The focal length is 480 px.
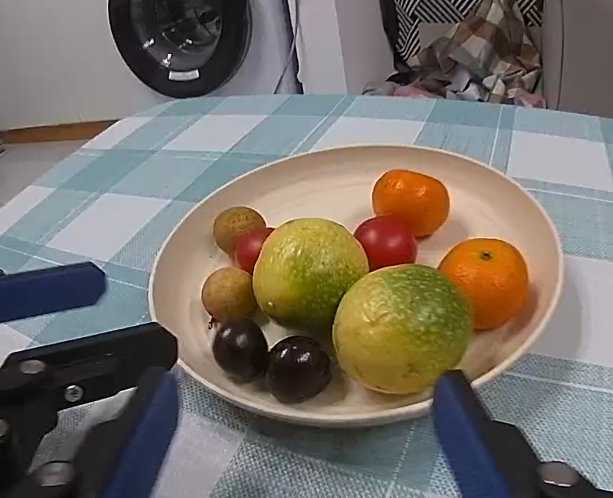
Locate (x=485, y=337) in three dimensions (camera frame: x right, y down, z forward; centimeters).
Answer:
(8.1, 4.0, 20.5)

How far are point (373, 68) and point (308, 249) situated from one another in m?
1.41

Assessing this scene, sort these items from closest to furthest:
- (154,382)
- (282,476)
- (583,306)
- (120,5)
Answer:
(154,382), (282,476), (583,306), (120,5)

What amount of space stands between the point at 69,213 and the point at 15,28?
6.284 feet

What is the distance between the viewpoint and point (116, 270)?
301 millimetres

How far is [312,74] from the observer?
1.34 meters

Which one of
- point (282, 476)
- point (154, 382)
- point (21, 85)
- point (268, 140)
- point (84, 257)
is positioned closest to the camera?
point (154, 382)

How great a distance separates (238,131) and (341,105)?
0.364ft

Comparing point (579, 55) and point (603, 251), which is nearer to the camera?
point (603, 251)

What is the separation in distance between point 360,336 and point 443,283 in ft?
0.12

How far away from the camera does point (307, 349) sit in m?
0.19

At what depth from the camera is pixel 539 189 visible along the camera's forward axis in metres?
0.30

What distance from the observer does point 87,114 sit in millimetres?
1808

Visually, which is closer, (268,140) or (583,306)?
(583,306)

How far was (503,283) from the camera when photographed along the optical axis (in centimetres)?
19.1

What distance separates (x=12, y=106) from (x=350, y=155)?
7.742 feet

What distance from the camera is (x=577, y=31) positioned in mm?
798

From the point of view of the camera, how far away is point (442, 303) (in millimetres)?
168

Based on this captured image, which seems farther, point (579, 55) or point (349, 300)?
point (579, 55)

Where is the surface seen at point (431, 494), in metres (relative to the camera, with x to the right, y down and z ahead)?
(0.046, 0.090, 0.156)

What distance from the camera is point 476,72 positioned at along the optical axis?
139.0 cm

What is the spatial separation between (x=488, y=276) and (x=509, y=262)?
12 mm

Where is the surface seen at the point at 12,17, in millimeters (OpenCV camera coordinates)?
(-1283, -1021, 1626)
